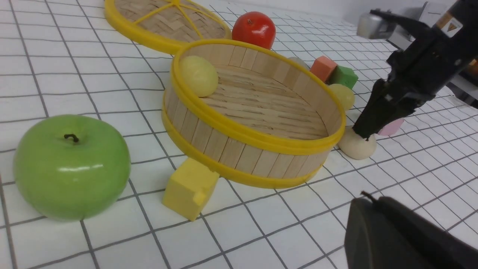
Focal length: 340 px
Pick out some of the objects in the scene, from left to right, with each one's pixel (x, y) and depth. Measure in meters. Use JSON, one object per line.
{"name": "green apple", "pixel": [68, 167], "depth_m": 0.223}
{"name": "bamboo steamer basket", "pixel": [165, 26], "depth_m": 0.536}
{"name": "yellow block", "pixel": [192, 185], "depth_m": 0.285}
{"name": "red apple", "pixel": [254, 28], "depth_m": 0.567}
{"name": "bamboo steamer basket", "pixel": [269, 122], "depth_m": 0.412}
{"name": "red block", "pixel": [323, 67], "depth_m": 0.618}
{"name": "green block", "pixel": [345, 76], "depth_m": 0.603}

